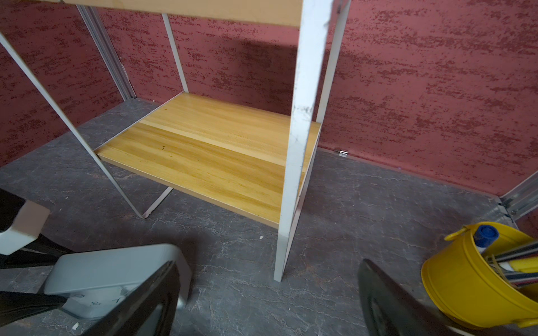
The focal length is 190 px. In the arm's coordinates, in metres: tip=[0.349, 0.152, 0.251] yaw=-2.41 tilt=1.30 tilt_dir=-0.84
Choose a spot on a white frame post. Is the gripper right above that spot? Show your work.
White frame post: at (307, 102)
Spot straight below the gripper: below the image
Offset right in the image ≈ 0.022 m
Offset up in the image ≈ 0.060 m
Image right, in the arm's axes = (cos(yaw), sin(yaw)) = (cos(-2.41), sin(-2.41)) = (-0.744, -0.668)
Image up, in the arm's axes = (-sin(yaw), cos(yaw)) = (0.668, -0.744)
Move = offset right · image right + offset up · image up = 0.022 · (-0.744, -0.668) + 0.060 · (0.668, -0.744) = (0.024, -0.059) m
Target = tip + move = (0.349, 0.152) + (0.024, -0.059) = (0.373, 0.093) m
Length of the move = √(0.024² + (-0.059)²) = 0.064 m
Lined up (within 0.02 m)? 0.064 ≥ 0.02, so no
